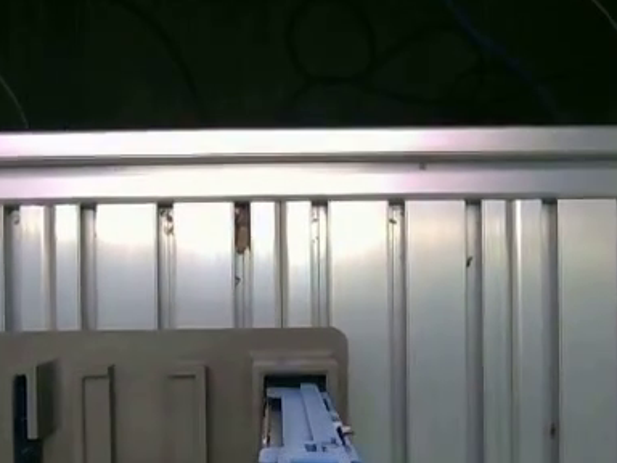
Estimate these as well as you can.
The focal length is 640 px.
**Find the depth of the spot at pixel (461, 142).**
13.3 inches

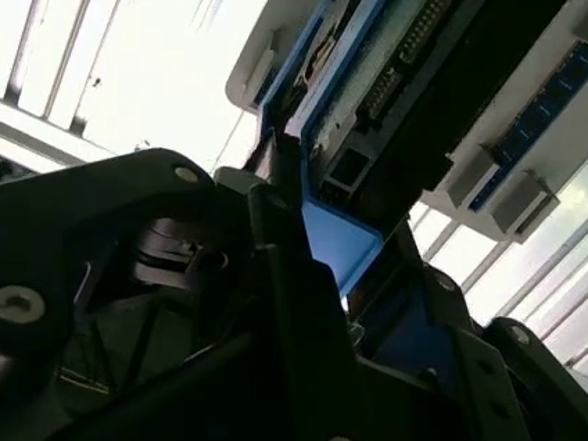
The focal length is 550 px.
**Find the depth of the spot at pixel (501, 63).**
4.1 inches

